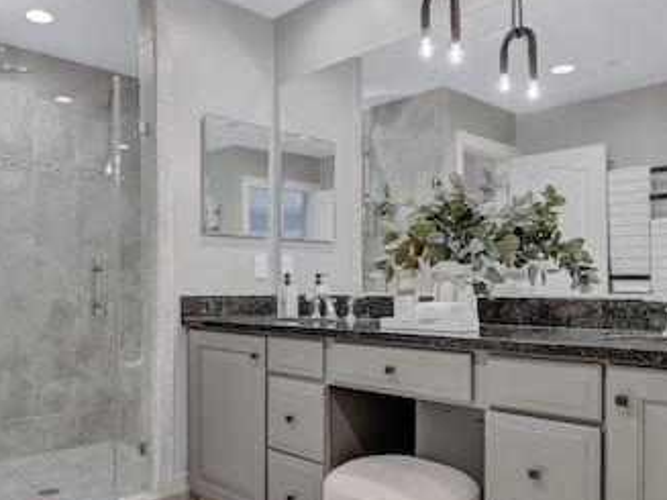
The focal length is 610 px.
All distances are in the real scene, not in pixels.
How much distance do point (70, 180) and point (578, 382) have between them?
10.3ft

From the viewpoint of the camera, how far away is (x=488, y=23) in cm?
250

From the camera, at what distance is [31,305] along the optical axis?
347 cm

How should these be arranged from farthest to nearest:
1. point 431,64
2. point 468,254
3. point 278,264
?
1. point 278,264
2. point 431,64
3. point 468,254

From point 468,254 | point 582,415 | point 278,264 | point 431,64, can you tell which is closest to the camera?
point 582,415

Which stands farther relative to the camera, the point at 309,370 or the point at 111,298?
the point at 111,298

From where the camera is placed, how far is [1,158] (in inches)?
133

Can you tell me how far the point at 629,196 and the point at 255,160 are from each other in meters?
1.71

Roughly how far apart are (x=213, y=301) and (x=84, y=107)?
176 cm

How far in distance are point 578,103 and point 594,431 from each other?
3.96ft

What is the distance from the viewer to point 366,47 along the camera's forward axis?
113 inches

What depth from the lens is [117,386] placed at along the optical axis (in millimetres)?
2820

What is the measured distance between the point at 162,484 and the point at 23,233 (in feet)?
5.85

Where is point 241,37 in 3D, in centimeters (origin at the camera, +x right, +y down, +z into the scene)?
(-49, -108, 314)

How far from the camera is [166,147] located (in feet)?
9.09

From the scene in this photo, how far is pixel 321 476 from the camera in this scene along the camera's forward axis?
7.27 ft

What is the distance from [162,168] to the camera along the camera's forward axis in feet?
9.02

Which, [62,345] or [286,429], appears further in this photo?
[62,345]

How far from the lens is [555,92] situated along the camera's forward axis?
7.66ft

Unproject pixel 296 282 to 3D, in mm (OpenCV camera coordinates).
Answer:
(-206, 173, 3178)

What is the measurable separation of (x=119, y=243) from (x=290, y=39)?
138 centimetres

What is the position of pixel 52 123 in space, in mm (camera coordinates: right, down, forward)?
(-1743, -780, 3599)

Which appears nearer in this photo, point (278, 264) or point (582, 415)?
point (582, 415)
